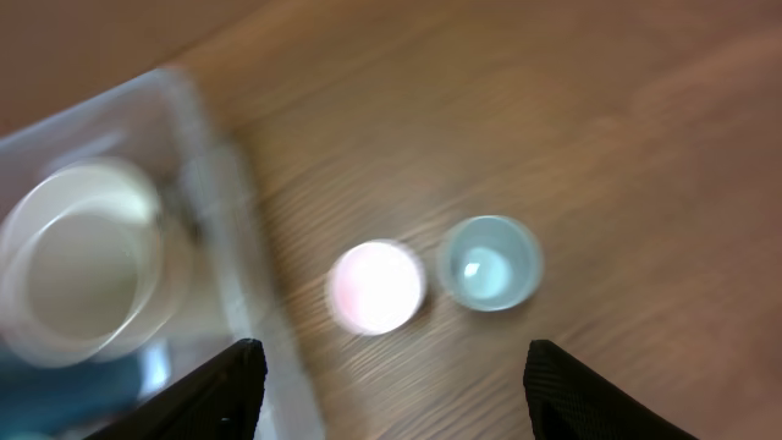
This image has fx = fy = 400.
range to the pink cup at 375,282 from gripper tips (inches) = 9.7
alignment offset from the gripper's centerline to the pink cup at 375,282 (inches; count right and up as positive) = (-0.5, -4.7)
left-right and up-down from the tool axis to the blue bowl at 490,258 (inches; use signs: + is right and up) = (4.0, -5.2)
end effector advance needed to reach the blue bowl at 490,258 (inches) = 10.9
